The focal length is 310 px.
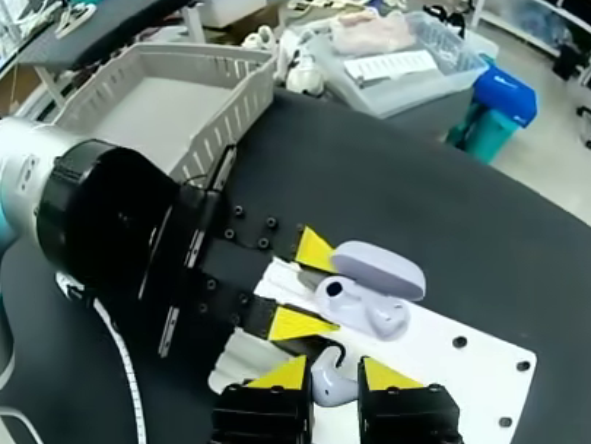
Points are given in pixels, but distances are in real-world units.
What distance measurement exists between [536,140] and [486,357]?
1769 millimetres

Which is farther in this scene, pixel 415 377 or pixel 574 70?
pixel 574 70

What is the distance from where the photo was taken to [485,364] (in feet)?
0.760

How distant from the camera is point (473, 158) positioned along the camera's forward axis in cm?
36.2

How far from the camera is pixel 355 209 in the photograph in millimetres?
338

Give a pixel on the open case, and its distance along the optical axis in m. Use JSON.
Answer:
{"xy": [356, 303], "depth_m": 0.145}

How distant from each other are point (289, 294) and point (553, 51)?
311.9 cm

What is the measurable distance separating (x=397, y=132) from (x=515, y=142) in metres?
1.489

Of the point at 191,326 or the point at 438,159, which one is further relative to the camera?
the point at 438,159

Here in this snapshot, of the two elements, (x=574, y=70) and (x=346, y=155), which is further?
(x=574, y=70)

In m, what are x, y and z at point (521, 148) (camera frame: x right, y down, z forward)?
(1.233, -0.440, 1.339)

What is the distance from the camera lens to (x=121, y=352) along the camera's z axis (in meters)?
0.269

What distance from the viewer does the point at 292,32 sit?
34.18 inches

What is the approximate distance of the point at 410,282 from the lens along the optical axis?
0.428ft

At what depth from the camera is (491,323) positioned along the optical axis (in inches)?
10.17

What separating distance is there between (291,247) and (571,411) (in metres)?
0.364

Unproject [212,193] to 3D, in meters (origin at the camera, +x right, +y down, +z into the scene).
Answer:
(-0.047, -0.016, 0.169)

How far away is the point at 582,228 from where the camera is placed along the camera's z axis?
0.964ft
